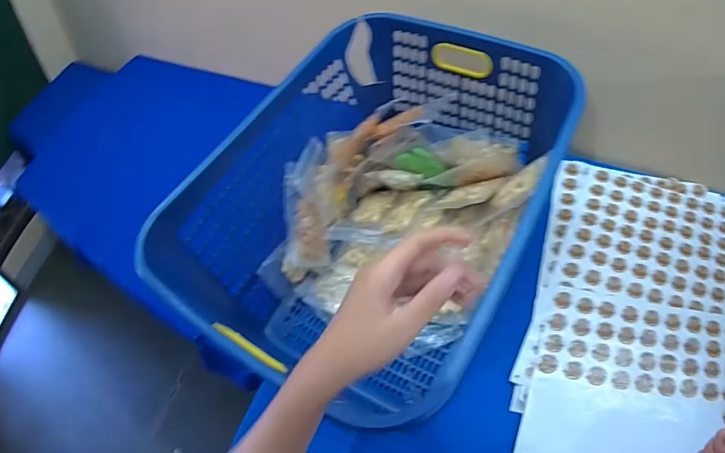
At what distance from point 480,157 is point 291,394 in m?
0.551

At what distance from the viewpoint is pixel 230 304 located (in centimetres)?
72.8

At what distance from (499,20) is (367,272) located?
2.307ft

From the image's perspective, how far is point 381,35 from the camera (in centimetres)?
75.3

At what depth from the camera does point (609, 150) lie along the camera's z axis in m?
0.819

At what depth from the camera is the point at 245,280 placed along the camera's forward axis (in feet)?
2.457

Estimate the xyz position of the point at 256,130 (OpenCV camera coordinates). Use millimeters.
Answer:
(-165, -138, 689)

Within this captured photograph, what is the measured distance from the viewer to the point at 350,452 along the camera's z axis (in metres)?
0.653

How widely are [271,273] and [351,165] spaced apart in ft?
0.748

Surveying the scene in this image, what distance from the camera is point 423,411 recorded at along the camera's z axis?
0.382 metres

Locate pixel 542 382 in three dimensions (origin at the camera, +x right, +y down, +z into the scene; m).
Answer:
(0.259, 0.245, 0.649)

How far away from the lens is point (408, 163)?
2.614ft

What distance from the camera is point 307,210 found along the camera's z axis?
77.9 centimetres

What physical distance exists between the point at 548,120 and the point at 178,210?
556mm

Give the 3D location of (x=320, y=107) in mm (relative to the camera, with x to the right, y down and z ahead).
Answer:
(-77, -200, 789)

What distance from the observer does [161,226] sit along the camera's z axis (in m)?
0.607
